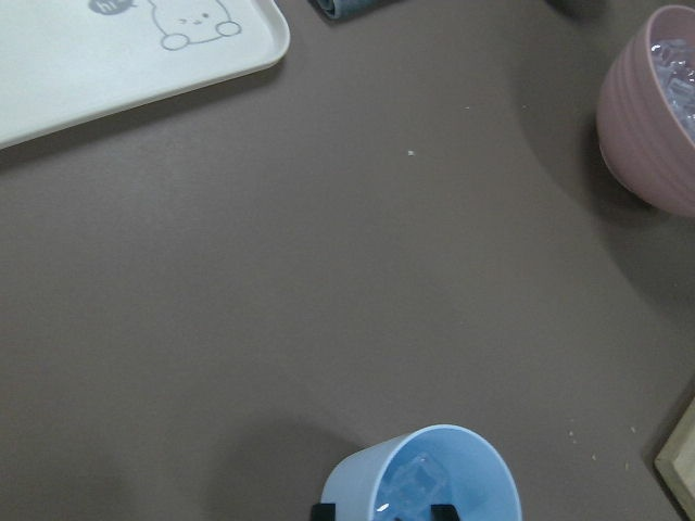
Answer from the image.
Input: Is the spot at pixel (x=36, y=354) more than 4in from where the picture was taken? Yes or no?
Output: Yes.
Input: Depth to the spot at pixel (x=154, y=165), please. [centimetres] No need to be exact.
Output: Approx. 30cm.
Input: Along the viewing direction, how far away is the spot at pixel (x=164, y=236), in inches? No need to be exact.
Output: Approx. 11in.
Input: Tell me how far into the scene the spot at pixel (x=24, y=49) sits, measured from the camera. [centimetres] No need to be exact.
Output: Approx. 29cm.
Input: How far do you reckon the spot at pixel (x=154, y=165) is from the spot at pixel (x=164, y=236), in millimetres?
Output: Approx. 46mm.
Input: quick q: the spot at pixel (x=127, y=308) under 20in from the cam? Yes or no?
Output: Yes.
